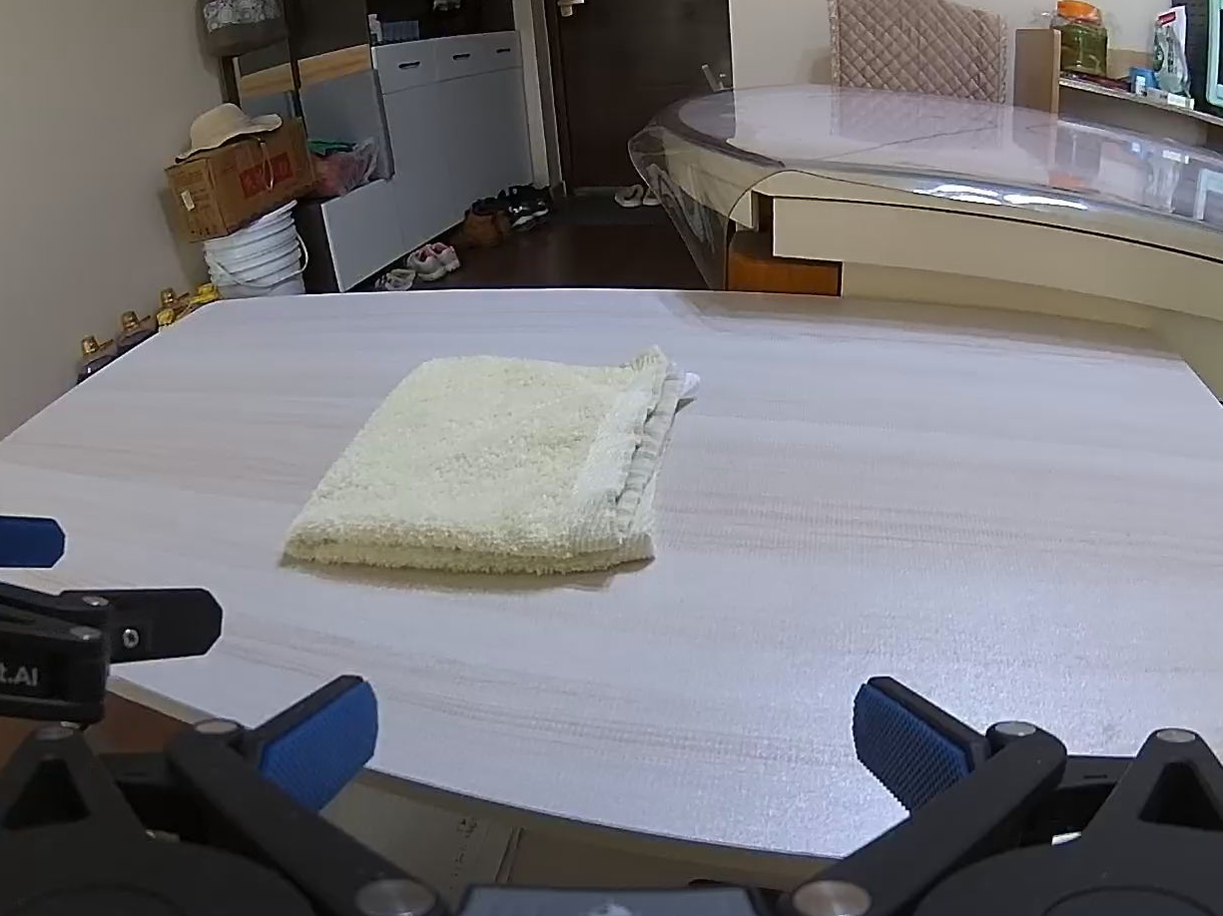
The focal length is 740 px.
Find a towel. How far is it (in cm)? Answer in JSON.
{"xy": [485, 464], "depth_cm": 28.5}
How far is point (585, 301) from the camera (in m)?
0.480
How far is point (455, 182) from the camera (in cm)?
271.2
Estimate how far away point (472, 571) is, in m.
0.261
